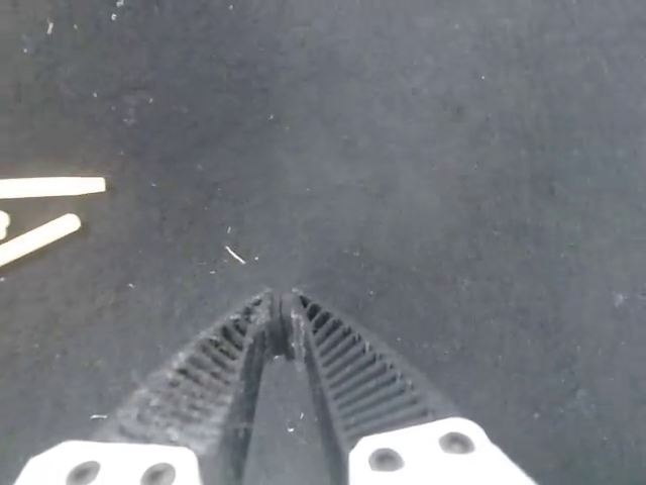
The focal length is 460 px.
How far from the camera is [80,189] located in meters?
0.154

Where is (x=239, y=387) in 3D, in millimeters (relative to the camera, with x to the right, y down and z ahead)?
(-16, 31, 94)

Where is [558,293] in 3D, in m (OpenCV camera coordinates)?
(0.083, 0.020, 0.158)

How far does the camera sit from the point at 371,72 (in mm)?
166

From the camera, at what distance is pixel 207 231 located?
15.4 cm

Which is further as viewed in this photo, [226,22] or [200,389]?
[226,22]

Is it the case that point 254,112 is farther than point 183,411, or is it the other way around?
point 254,112

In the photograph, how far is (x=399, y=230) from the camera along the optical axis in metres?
0.158

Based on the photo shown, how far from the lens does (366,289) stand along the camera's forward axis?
0.506 ft

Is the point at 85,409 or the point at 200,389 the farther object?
the point at 85,409

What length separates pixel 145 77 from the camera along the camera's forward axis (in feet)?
0.529

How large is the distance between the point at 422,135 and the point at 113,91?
109 mm

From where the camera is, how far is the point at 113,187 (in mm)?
155

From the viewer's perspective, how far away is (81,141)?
15.6 centimetres

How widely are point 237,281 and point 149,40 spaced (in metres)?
0.091

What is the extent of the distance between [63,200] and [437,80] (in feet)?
0.448

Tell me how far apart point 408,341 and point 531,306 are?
0.044 meters

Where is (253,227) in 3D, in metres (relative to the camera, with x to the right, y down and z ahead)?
(-0.021, -0.003, 0.155)

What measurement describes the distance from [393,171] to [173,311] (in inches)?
3.48

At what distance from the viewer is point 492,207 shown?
16.1cm

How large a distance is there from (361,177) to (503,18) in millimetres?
82
